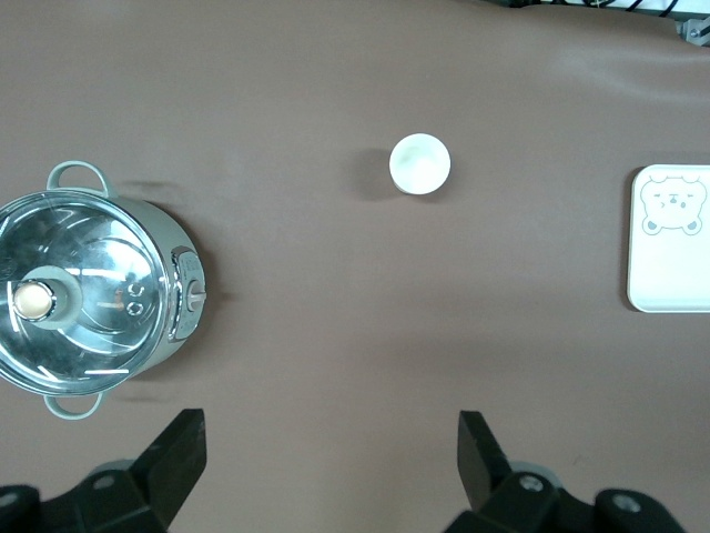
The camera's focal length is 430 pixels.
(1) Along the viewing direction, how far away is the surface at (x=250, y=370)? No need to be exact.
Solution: 642 mm.
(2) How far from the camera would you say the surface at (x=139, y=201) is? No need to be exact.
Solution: 575 mm.
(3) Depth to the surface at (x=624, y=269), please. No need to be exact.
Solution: 650 mm.
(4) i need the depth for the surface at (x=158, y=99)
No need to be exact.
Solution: 615 mm.
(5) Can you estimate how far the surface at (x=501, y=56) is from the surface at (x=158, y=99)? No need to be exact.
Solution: 504 mm.
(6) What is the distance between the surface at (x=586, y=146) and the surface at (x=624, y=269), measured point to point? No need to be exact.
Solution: 195 mm.
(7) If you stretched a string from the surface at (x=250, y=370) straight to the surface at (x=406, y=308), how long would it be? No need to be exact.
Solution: 252 mm.
